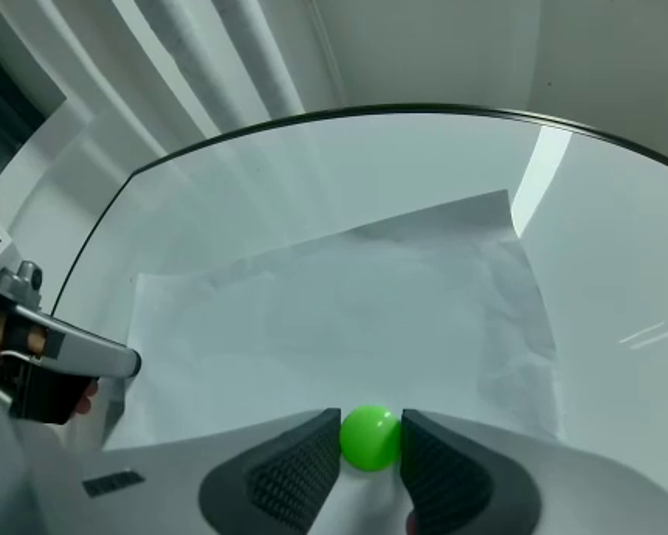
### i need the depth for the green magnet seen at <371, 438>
3.6 inches.

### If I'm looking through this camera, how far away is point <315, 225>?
6.9 inches.

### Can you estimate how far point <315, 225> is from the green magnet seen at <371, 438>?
5.6 inches.

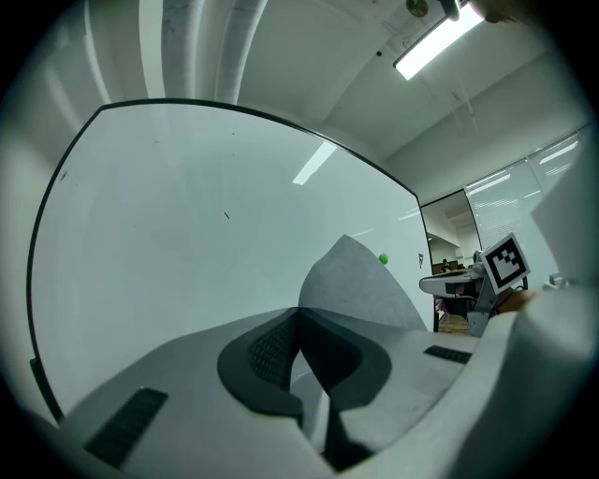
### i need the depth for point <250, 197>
8.0 inches.

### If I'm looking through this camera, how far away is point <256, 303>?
6.9 inches.

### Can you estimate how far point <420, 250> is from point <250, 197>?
24.4 inches.

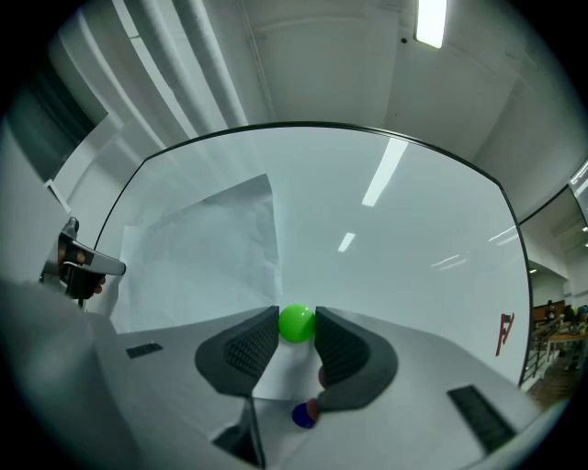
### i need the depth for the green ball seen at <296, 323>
3.9 inches.

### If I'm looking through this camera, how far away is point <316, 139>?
7.8 inches.

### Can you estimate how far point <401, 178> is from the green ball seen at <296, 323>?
8.1 inches.

